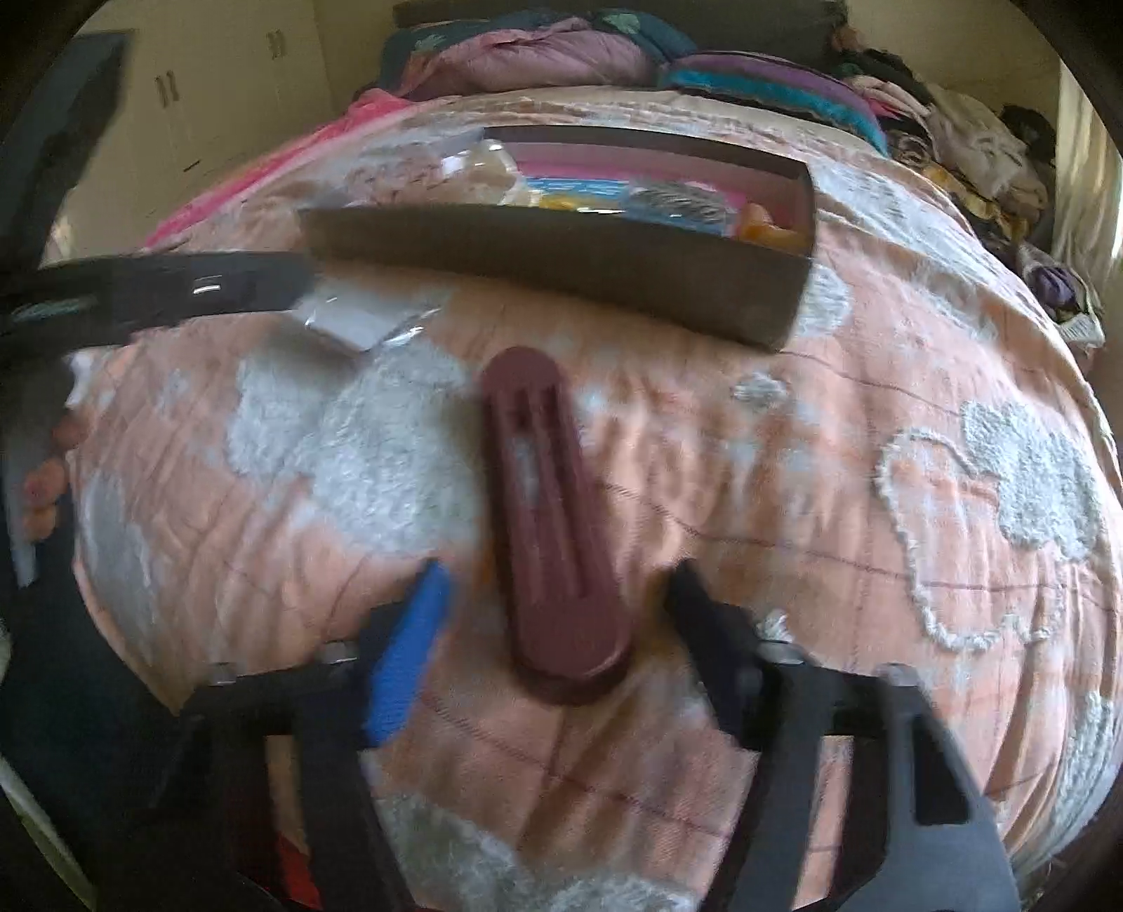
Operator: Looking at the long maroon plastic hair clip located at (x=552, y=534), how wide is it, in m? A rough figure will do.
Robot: about 0.03m
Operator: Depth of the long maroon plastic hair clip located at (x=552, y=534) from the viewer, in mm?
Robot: about 116mm
